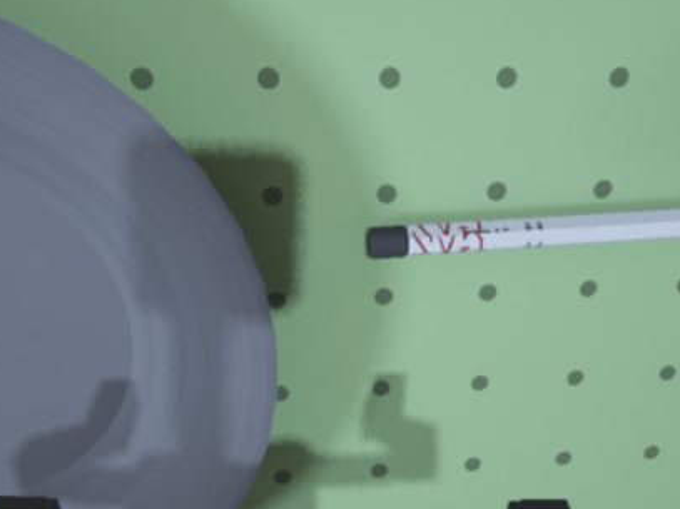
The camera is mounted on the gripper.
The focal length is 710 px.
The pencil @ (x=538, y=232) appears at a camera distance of 7.6 inches.
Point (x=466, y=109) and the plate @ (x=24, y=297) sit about 5.0 inches from each other.
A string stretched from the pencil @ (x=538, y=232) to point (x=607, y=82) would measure 1.7 inches.
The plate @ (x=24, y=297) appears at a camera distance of 7.6 inches.
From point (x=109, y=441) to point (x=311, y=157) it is 4.0 inches.
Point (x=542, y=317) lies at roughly 8.4 inches from the camera.
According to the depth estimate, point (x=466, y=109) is 7.4 inches from the camera.
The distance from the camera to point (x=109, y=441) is 8.2 inches.
